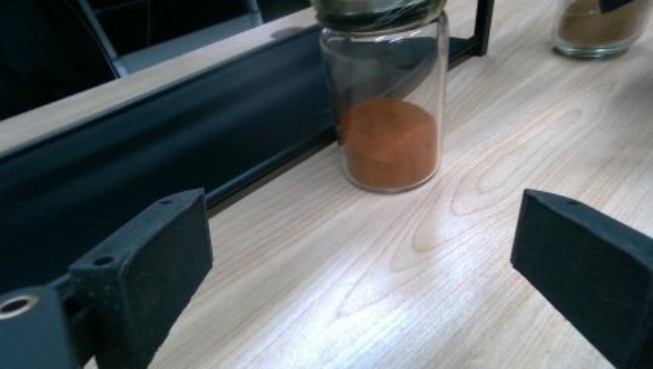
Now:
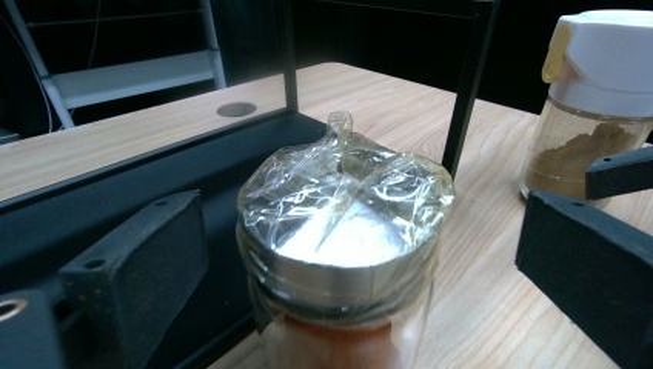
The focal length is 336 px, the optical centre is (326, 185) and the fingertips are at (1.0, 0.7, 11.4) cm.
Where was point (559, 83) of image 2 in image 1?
out of view
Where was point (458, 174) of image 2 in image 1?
[492, 43]
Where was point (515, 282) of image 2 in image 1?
[540, 101]
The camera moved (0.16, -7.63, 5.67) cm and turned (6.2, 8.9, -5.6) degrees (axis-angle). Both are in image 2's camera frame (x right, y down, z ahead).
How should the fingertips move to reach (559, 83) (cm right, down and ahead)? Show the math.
Match in image 1: out of view, so can't triangulate
Depth by eye ≈ 22.2 cm
Right of the camera ≈ 15.6 cm
Down from the camera ≈ -6.8 cm
From the fingertips = (right, down, depth) - fingertips = (15.6, -6.8, 22.2) - (1.0, 0.7, 11.4) = (14.6, -7.5, 10.8) cm
Between the fingers? no
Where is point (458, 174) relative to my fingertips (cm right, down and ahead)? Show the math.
Match in image 1: (492, 43)
Lens distortion: small
Without the rotation = (492, 43) rotated by (-6.2, -8.9, 5.6) degrees = (437, 104)
Parallax in y = 104 - 174 = -70 px
Pixels from centre = 104 - 185 = -81 px
Depth = (focal length × move down - pixels from centre × move ahead) / parallax = (336 × (-7.63) - (-81) × 5.67) / (-70) = (-2563.68 - (-459.27)) / (-70) = -2104.41 / (-70) = 30.1 cm
Right of the camera = (x - centre x) × depth / focal length = (458 - 326) × 30.1 / 336 = 11.8 cm
Down from the camera = (y - centre y) × depth / focal length = (174 - 185) × 30.1 / 336 = -1.0 cm
From the fingertips = (right, down, depth) - fingertips = (11.8, -1.0, 30.1) - (1.0, 0.7, 11.4) = (10.8, -1.7, 18.7) cm
Between the fingers? no
